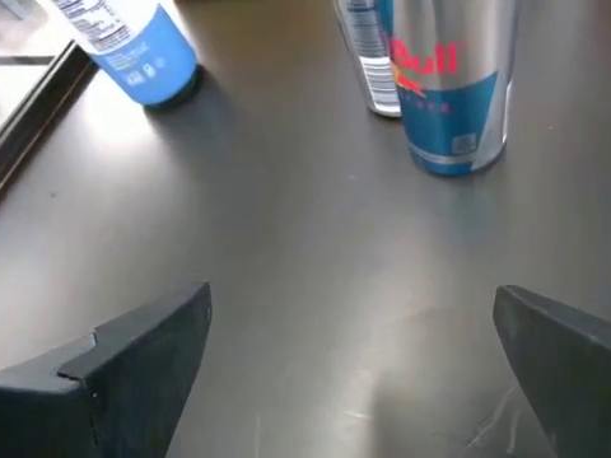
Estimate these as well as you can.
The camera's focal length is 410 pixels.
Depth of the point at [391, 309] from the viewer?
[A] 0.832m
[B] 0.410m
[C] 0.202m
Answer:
C
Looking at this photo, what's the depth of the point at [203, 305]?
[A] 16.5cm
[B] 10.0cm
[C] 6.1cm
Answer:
B
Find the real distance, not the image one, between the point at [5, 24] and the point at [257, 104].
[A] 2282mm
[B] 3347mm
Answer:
B
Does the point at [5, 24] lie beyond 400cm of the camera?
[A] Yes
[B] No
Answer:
B
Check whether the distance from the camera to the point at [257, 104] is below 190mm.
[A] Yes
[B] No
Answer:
B
